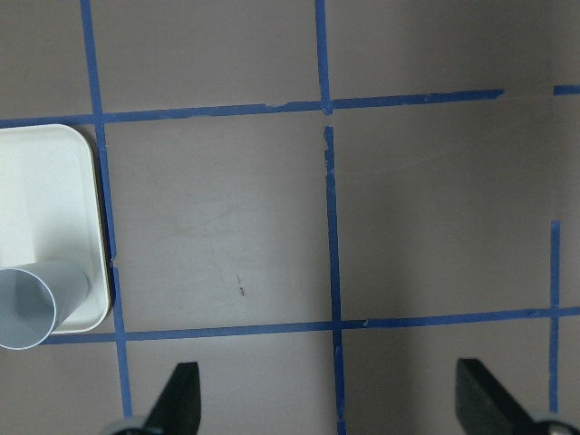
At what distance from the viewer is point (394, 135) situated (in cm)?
44.4

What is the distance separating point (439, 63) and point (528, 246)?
219 mm

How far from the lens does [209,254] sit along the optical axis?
459 mm

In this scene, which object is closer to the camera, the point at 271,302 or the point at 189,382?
the point at 189,382

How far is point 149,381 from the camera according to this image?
476mm

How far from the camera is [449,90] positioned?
43.8 cm

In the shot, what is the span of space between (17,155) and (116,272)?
0.526 ft

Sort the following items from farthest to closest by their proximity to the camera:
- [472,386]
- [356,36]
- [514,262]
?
[514,262], [356,36], [472,386]

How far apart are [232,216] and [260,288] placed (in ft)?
0.28

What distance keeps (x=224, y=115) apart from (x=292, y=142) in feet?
0.25

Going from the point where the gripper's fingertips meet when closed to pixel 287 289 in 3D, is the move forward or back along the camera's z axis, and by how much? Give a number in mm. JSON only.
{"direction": "forward", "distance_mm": 303}

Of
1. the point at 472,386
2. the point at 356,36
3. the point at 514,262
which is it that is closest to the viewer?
the point at 472,386

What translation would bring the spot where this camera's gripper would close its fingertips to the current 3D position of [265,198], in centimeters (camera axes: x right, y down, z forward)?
(-4.2, -7.9, 29.2)

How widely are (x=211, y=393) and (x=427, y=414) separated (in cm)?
24.7

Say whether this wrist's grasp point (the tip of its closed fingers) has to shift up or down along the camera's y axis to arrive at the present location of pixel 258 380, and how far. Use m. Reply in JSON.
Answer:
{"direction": "down", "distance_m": 0.125}

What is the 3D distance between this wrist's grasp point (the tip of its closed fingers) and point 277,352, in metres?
0.33

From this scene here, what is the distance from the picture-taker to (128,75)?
0.44 m

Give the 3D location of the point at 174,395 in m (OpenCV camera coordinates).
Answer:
(-0.034, 0.051, 0.123)

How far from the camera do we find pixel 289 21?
0.43 metres

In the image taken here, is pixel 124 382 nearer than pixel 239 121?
No

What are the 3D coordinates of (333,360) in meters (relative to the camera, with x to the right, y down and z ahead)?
(0.047, 0.159, 0.473)

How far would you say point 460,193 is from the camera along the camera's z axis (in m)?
0.45

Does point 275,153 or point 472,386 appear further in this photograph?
point 275,153

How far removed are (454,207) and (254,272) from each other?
0.23m

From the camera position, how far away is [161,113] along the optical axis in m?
0.44

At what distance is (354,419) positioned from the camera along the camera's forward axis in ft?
1.58

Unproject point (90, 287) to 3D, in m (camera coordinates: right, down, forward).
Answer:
(-0.221, 0.075, 0.460)
